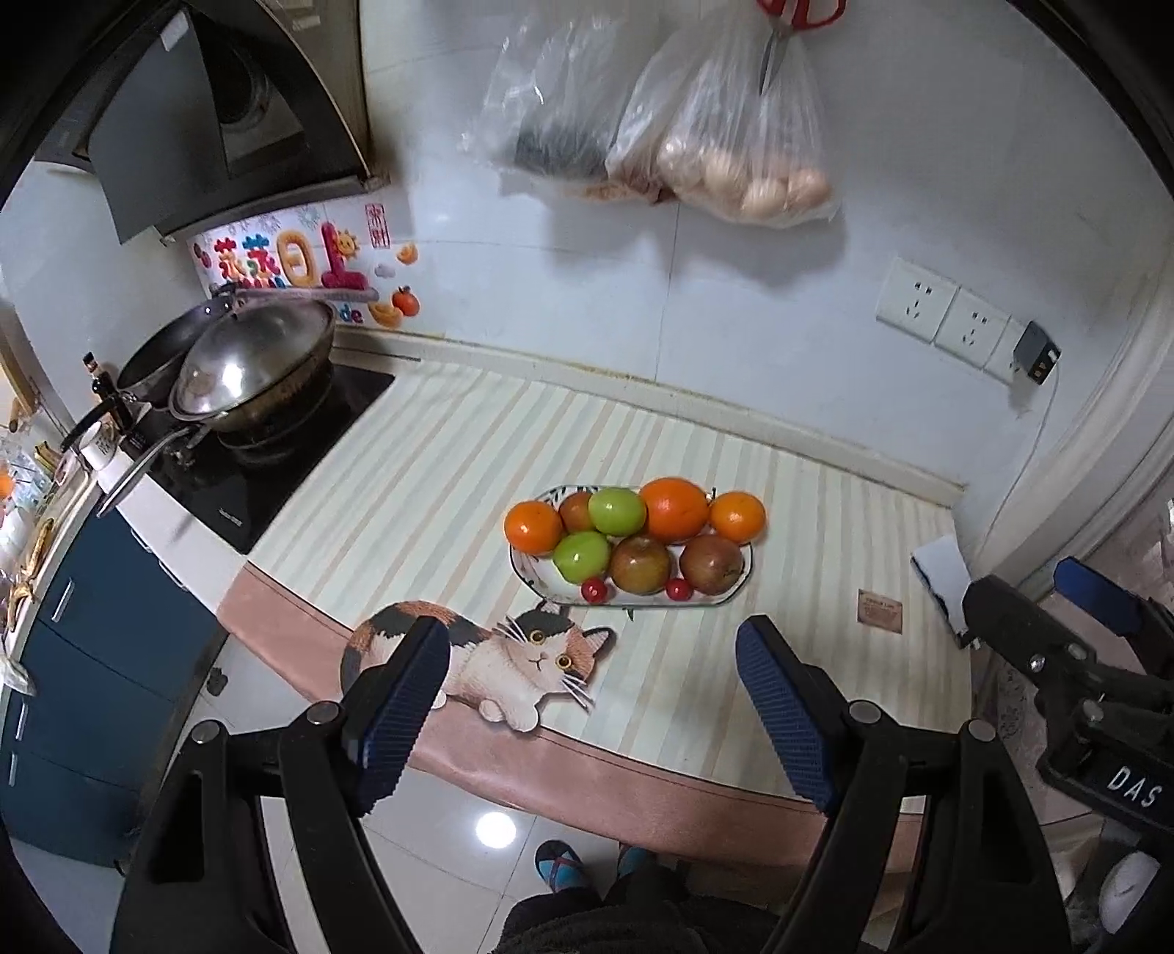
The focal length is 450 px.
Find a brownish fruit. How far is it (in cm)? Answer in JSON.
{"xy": [711, 561], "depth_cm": 45.2}
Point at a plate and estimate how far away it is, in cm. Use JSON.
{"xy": [540, 574], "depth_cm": 49.5}
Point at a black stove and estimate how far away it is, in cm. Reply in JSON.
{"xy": [230, 494], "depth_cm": 55.6}
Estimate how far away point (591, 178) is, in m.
0.365
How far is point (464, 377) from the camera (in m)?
0.731
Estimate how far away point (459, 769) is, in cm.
37.0
